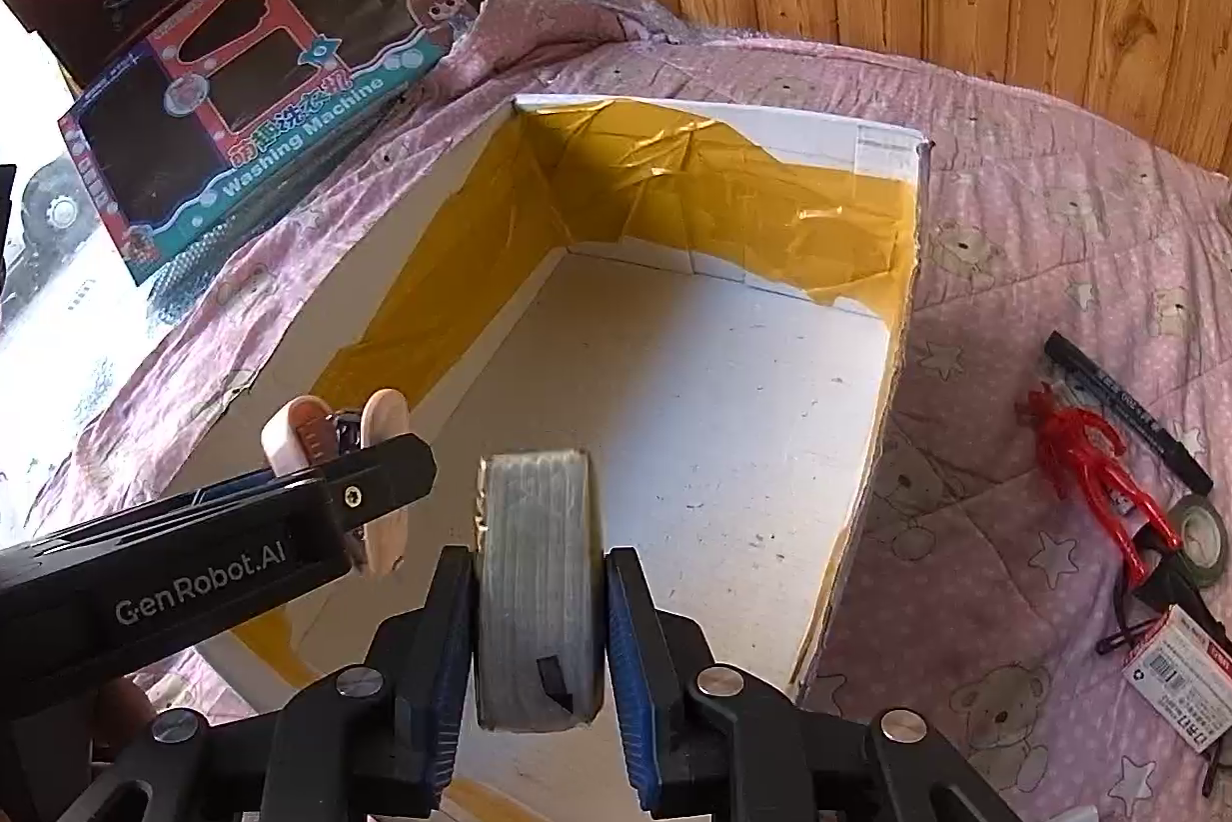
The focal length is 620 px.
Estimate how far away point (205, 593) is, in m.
0.089
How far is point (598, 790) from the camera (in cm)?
20.9
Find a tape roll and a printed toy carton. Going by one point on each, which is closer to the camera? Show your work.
Tape roll: pixel (544, 614), depth ≈ 10.0 cm
Printed toy carton: pixel (244, 86), depth ≈ 56.4 cm
Depths: 10.0 < 56.4
Closer to the camera: tape roll
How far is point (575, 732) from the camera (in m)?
0.227
